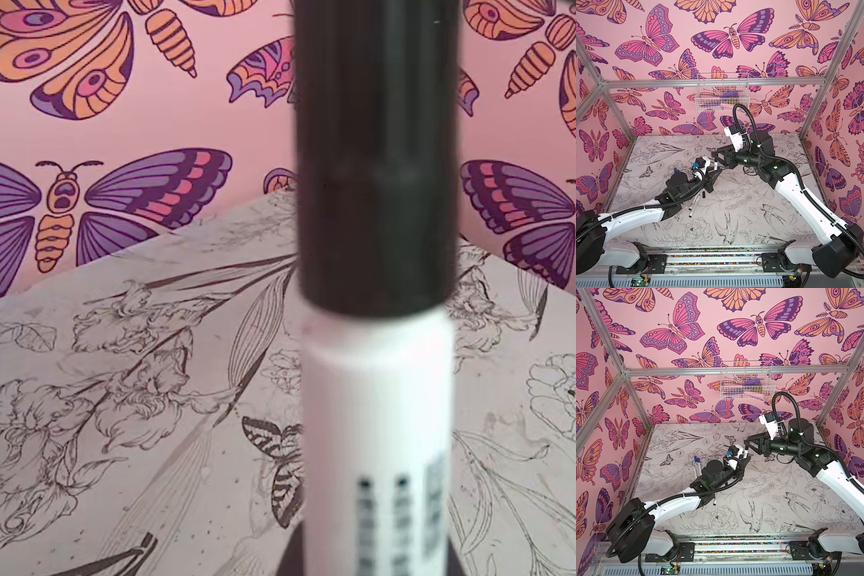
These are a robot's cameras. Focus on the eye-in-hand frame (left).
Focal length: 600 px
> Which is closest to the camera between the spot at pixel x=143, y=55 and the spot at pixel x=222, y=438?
the spot at pixel x=222, y=438
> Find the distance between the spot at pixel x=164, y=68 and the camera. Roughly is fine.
about 597 millimetres
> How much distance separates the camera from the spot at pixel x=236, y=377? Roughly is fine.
about 509 millimetres
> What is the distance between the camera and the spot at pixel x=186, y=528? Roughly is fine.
about 407 millimetres
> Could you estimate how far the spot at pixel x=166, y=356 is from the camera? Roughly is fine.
about 527 millimetres
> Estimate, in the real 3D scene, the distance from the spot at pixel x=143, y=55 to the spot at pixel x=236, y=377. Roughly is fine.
about 298 millimetres
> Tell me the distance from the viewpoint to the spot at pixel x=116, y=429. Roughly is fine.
about 466 millimetres
